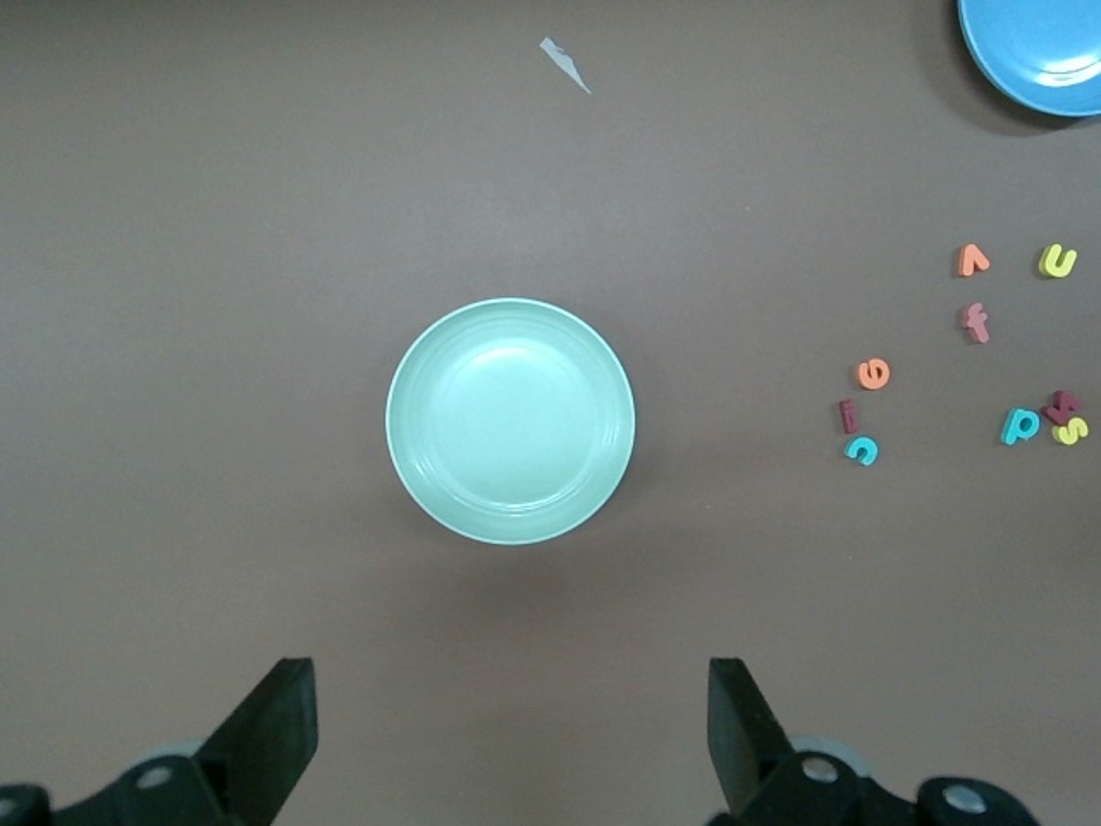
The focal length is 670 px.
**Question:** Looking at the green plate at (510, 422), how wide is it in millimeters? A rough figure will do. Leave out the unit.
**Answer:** 199

